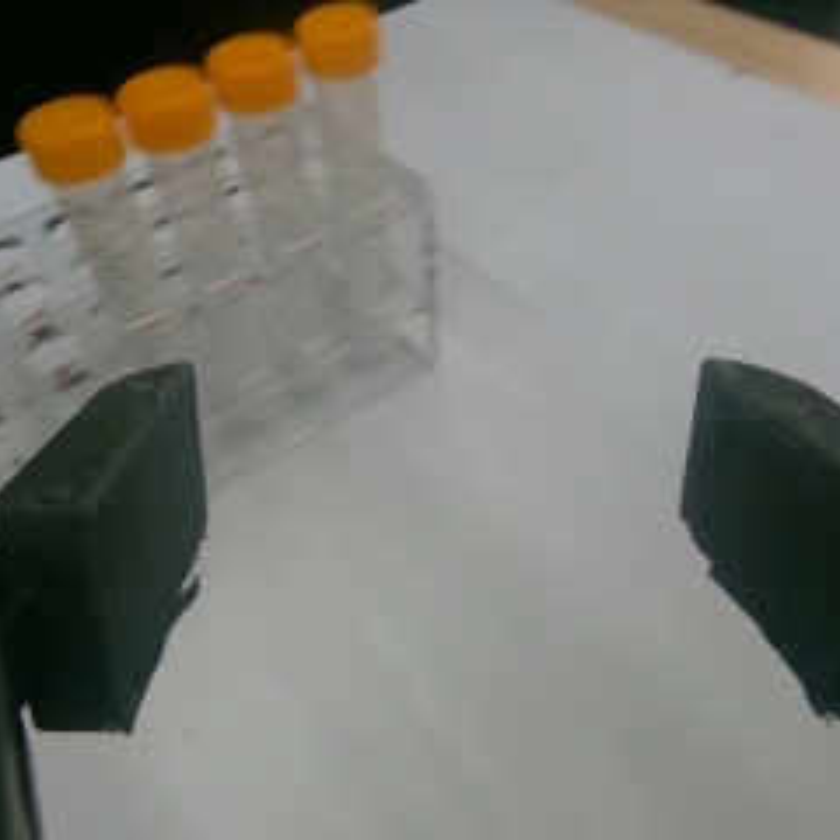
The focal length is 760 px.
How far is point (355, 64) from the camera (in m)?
0.186
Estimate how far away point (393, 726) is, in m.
0.193
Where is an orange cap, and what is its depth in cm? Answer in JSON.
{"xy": [68, 141], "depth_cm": 15.9}
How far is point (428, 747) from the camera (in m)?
0.189
